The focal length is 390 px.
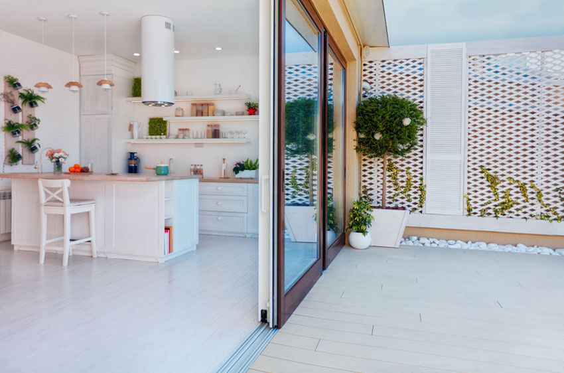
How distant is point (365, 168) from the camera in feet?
19.2

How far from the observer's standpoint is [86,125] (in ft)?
21.7

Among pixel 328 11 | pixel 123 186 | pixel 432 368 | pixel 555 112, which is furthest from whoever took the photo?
pixel 555 112

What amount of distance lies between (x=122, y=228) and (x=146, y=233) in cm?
32

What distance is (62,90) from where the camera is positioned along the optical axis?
20.8ft

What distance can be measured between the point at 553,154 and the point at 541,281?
2.21 metres

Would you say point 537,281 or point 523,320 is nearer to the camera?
point 523,320

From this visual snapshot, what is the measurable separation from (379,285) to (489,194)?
2790 mm

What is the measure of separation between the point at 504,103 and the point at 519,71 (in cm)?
45

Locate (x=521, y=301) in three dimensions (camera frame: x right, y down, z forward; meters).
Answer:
(1.90, 0.91, 3.11)

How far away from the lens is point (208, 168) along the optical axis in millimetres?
6574

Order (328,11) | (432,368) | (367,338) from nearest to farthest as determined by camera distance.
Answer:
(432,368)
(367,338)
(328,11)

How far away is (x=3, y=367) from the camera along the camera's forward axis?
2.00 metres

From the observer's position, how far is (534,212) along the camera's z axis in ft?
17.1

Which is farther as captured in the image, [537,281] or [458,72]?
[458,72]

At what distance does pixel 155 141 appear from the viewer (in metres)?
6.53

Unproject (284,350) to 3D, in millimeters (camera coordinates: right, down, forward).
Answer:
(13, 939, 2250)

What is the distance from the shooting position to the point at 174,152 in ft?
22.2

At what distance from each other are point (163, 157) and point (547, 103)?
5787 millimetres

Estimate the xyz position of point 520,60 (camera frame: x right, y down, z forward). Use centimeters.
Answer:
(316, -167, 520)

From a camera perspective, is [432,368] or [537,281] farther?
[537,281]

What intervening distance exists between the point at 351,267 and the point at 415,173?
2157 millimetres

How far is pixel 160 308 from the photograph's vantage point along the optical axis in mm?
2873
